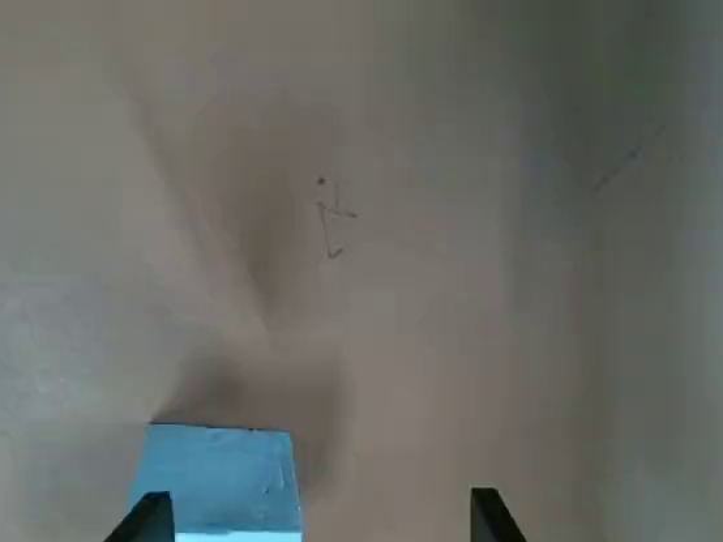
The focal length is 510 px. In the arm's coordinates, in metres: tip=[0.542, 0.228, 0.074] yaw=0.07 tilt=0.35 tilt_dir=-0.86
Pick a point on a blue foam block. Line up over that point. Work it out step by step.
Blue foam block: at (229, 477)
Spot straight below the gripper: (299, 380)
Offset right in the picture ≈ -0.033 m
Offset up in the picture ≈ -0.021 m
Picture right, in the arm's axes = (cos(yaw), sin(yaw)) = (cos(0.07), sin(0.07)) = (0.998, 0.070)
Picture up, in the arm's axes = (-sin(yaw), cos(yaw)) = (-0.070, 0.998)
Move = offset right × picture right + offset up × picture up = -0.033 × (0.998, 0.070) + (-0.021) × (-0.070, 0.998) = (-0.031, -0.023) m
Target = tip + move = (0.542, 0.228) + (-0.031, -0.023) = (0.511, 0.205) m
Length of the move = √((-0.031)² + (-0.023)²) = 0.039 m
Lined up already (within 0.02 m)? 0.039 ≥ 0.02, so no
